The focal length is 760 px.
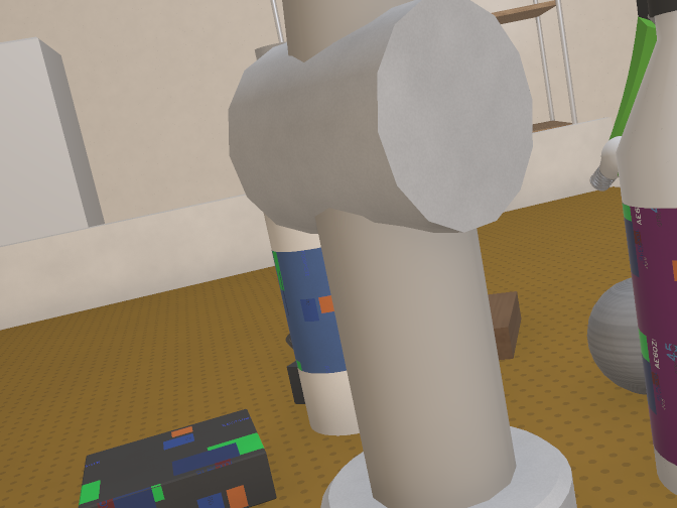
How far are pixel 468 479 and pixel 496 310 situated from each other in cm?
28.8

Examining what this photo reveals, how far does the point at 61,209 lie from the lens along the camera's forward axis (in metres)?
1.643

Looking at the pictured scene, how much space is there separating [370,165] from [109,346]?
617 millimetres

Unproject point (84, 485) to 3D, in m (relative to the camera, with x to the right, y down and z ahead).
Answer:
(-0.131, 0.119, 0.395)

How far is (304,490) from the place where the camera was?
0.397 meters

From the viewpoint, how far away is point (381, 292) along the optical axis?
0.268m

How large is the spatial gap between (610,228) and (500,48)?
25.64 inches

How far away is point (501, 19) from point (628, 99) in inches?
62.99

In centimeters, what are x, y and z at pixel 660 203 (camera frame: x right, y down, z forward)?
(12.5, -2.0, 29.0)

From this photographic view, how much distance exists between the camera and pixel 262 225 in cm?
104.2

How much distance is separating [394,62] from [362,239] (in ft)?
0.210

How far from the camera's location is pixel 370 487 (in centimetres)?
31.3

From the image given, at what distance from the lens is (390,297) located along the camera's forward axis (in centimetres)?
26.8

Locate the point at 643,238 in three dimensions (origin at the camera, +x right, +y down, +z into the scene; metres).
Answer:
(0.124, -0.006, 0.302)

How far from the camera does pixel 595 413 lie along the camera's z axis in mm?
413

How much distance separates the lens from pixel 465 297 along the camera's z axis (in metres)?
0.275

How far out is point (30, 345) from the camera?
0.870 meters

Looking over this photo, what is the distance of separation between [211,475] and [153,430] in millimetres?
158
